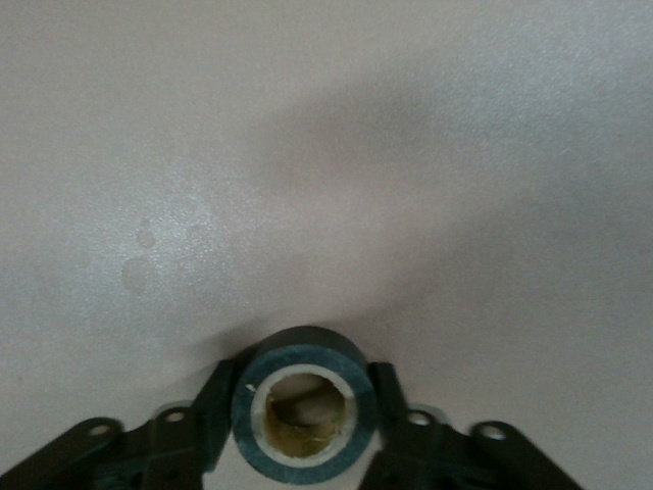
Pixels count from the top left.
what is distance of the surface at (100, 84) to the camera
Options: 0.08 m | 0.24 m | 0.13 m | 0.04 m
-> 0.13 m
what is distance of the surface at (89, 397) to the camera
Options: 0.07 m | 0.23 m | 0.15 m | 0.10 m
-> 0.15 m
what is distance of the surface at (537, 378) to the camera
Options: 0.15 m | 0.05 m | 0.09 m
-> 0.15 m
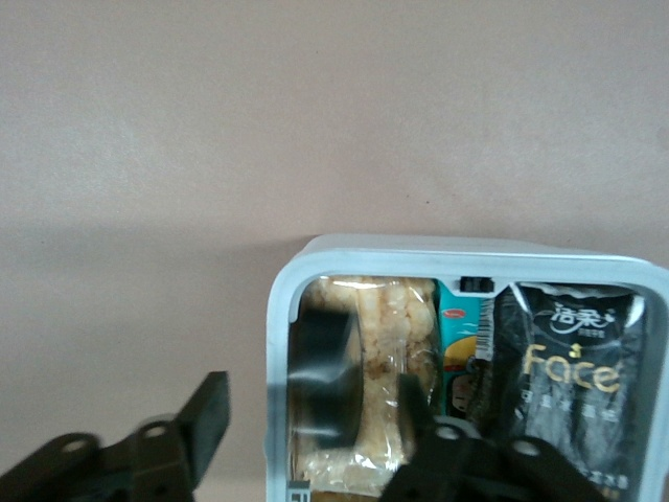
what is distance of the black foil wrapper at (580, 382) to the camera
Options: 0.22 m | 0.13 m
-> 0.13 m
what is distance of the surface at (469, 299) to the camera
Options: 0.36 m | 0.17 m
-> 0.17 m
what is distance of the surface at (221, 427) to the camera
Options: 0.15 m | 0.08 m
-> 0.15 m
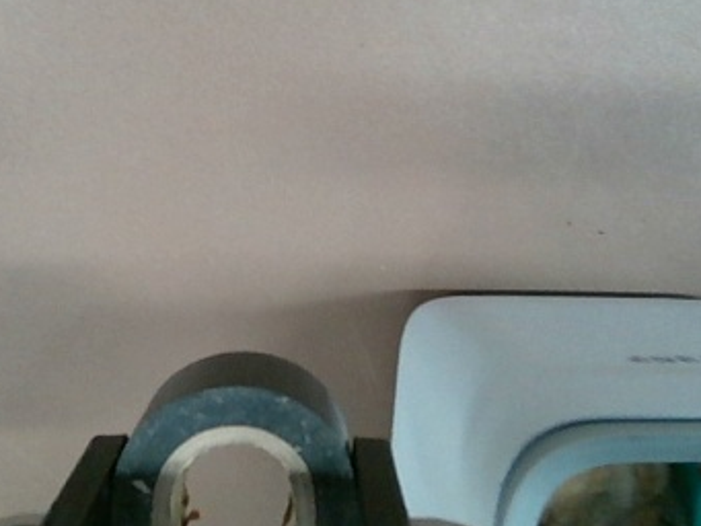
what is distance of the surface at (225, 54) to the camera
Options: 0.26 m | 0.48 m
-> 0.26 m
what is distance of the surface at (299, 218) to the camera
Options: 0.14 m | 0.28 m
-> 0.28 m
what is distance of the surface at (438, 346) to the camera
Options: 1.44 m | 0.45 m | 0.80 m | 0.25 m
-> 0.25 m
